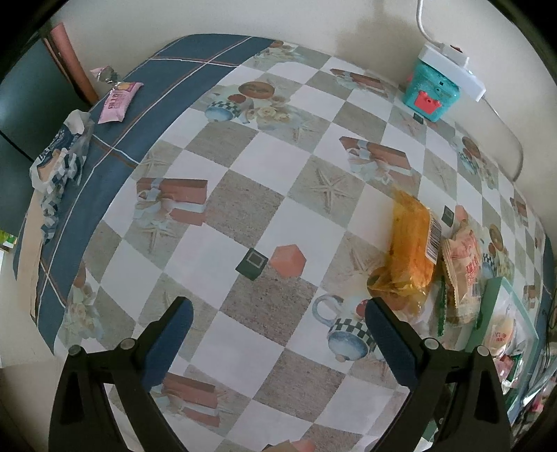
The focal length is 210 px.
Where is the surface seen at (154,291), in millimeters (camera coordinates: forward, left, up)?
(177, 118, -51)

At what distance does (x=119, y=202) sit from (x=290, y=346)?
9.48 inches

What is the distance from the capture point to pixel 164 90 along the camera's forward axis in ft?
0.82

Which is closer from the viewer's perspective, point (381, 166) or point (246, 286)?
point (246, 286)

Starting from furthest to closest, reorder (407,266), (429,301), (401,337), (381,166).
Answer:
1. (381,166)
2. (429,301)
3. (407,266)
4. (401,337)

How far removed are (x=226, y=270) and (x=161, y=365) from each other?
0.398 feet

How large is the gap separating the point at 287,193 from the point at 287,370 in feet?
0.55

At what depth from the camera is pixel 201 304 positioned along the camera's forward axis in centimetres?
17.7

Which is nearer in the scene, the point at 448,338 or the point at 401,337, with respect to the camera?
the point at 401,337

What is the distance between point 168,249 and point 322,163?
18.2 centimetres

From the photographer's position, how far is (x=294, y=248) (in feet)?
0.63

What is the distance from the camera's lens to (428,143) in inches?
9.33

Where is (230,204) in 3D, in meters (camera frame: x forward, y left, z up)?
(0.201, 0.045, 0.033)

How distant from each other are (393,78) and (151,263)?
18.80 inches

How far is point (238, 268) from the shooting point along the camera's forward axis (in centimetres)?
18.6

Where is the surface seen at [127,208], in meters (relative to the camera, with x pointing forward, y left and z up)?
(0.197, 0.171, 0.035)

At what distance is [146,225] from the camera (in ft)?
0.63

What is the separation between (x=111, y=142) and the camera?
0.730 feet

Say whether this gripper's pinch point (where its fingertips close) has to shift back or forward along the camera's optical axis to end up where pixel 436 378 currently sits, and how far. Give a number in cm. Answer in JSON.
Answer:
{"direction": "back", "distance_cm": 8.6}

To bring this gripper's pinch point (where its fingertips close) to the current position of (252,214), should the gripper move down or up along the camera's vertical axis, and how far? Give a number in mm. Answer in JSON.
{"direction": "up", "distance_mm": 57}

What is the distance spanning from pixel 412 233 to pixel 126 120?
1.327ft

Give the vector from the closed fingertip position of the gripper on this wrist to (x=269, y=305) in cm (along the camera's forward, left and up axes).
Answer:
(4.8, 0.7, -2.3)

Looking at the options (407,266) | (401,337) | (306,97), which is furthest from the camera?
(306,97)

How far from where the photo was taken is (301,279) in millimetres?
186

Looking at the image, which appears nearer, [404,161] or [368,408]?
[368,408]

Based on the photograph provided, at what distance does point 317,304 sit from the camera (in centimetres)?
18.0

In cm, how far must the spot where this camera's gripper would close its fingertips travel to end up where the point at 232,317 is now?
6.9
